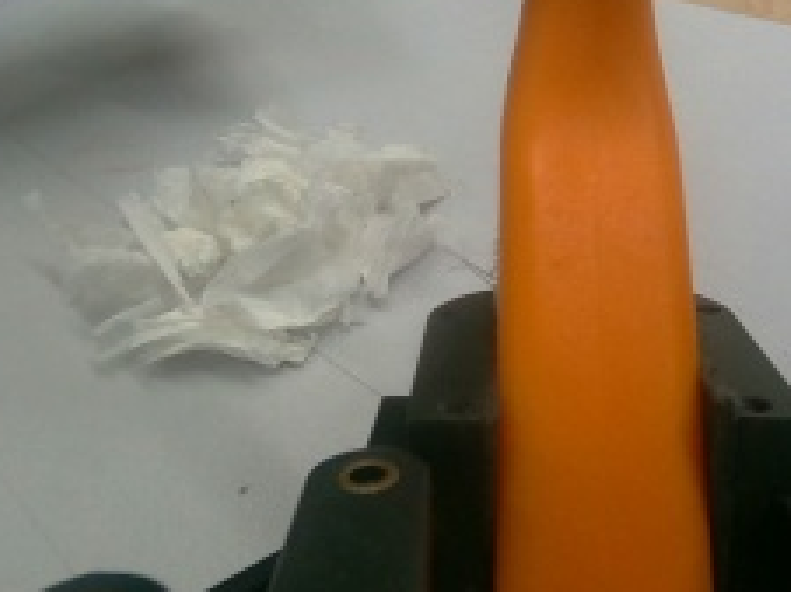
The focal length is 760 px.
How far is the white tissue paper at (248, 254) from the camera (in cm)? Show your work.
Physical size ≈ 13.1 cm
Edge pixels: (96, 332), (430, 162)
Apparent size = √((430 - 96)² + (332 - 162)²) = 375 px
Distance from the camera = focal length × physical size / apparent size = 760 × 13.1 / 375 = 26.5 cm
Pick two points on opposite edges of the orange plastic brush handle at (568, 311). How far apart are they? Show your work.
Physical size ≈ 2.1 cm
Edge pixels: (502, 311), (691, 311)
Apparent size = 691 - 502 = 189 px
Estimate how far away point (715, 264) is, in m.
0.268
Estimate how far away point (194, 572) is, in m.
0.198
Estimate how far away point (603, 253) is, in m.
0.085
